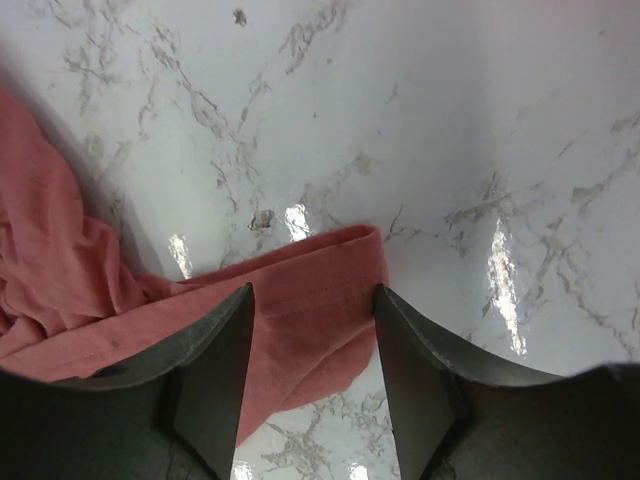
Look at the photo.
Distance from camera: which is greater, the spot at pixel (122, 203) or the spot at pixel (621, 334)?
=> the spot at pixel (122, 203)
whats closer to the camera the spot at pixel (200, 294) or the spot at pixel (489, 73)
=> the spot at pixel (489, 73)
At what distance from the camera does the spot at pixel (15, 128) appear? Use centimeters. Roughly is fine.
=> 18 centimeters
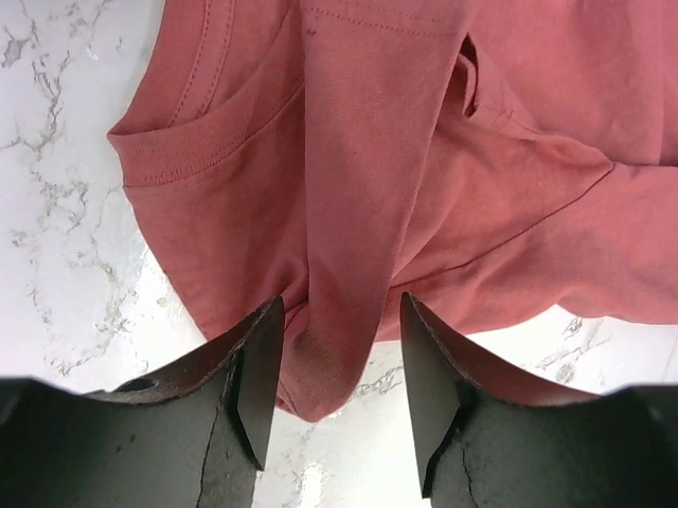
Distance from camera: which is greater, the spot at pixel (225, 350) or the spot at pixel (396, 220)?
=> the spot at pixel (396, 220)
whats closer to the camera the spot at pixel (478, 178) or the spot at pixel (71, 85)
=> the spot at pixel (71, 85)
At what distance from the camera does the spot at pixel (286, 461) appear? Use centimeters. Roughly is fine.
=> 21 centimeters
